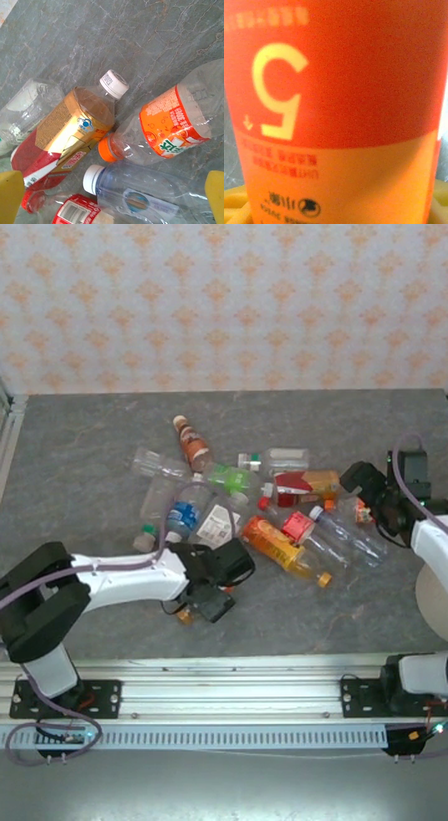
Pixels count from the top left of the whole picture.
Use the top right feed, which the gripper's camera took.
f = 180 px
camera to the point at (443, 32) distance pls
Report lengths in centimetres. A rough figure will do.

4 cm.

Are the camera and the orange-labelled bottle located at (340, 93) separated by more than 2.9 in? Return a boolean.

False

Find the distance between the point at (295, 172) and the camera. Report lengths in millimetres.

The point at (295, 172) sits about 44 mm away.

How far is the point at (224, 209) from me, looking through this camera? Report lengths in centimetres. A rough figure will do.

Roughly 6 cm.

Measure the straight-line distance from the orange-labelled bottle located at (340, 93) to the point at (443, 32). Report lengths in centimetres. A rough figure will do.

3 cm

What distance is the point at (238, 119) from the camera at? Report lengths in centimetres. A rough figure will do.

Depth: 5 cm.

